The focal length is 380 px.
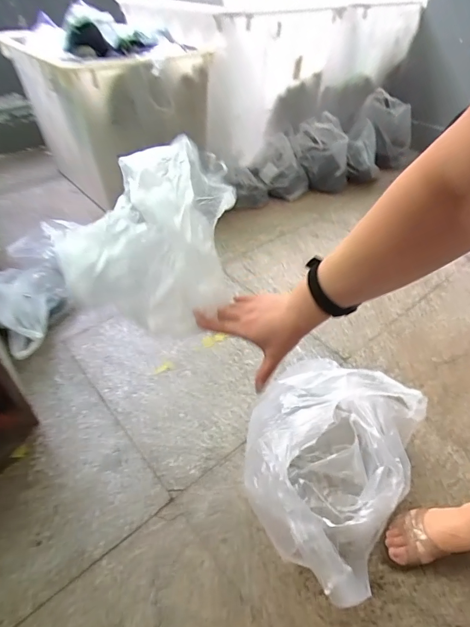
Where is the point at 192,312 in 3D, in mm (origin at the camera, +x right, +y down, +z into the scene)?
(-63, -1, 559)

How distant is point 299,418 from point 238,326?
36.0cm

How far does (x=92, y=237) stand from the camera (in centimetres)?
52.6

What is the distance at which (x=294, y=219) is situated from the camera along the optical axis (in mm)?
1718

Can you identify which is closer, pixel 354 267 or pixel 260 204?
pixel 354 267

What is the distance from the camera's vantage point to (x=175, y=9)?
2074mm

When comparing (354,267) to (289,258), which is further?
(289,258)

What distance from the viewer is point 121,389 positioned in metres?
1.04

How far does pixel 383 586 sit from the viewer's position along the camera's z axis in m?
0.72

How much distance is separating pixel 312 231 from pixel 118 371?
102.4 centimetres

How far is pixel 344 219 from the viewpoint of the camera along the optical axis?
5.630ft

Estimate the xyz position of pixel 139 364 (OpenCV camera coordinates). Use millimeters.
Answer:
(-280, 150, 1113)

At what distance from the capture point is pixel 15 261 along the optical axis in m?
1.47

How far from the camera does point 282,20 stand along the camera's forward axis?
1.67 meters

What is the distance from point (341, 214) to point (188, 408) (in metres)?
1.18

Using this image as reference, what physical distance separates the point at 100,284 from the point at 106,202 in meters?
1.48

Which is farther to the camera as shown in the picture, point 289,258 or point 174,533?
point 289,258

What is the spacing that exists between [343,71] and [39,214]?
1.79 m

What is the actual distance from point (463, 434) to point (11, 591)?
103.7 centimetres

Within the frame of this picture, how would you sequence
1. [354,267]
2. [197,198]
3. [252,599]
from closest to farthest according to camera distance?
[354,267] → [197,198] → [252,599]

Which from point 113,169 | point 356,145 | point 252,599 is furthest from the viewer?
point 356,145

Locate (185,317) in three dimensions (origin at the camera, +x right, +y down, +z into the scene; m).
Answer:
(-0.072, 0.006, 0.554)

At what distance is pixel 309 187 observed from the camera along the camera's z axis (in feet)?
6.29
